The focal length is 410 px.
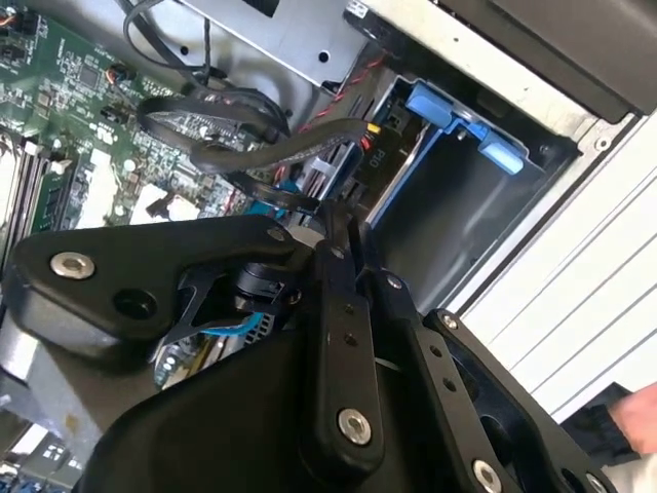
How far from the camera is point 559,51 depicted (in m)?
0.123

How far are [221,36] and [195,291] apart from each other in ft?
0.766

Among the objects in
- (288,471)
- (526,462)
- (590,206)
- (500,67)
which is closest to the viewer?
(288,471)

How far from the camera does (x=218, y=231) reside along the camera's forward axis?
10.3cm

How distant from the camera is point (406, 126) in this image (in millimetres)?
153

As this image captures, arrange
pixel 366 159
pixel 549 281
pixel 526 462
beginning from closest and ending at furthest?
pixel 526 462 → pixel 366 159 → pixel 549 281

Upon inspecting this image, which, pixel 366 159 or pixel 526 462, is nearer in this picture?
pixel 526 462

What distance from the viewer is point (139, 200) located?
0.312 metres

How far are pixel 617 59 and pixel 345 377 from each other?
12.8 cm

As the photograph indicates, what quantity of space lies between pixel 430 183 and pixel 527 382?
26.2cm

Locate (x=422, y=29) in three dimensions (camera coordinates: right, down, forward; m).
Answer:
(0.029, -0.066, 0.123)

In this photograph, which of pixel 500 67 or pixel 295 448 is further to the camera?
pixel 500 67

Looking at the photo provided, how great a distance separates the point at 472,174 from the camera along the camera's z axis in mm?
217

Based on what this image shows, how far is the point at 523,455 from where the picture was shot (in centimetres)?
8.5

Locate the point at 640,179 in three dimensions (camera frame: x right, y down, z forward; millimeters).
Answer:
(238, -50, 305)

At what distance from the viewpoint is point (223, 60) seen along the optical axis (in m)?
0.276

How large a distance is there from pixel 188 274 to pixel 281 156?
0.216ft

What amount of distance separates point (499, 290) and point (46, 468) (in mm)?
406

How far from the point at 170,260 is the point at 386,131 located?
94mm

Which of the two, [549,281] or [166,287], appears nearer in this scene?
[166,287]

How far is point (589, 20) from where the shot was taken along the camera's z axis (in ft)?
0.394

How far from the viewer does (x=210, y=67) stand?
0.883 feet

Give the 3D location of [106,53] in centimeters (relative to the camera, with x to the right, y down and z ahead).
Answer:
(-14.9, -12.9, 27.2)
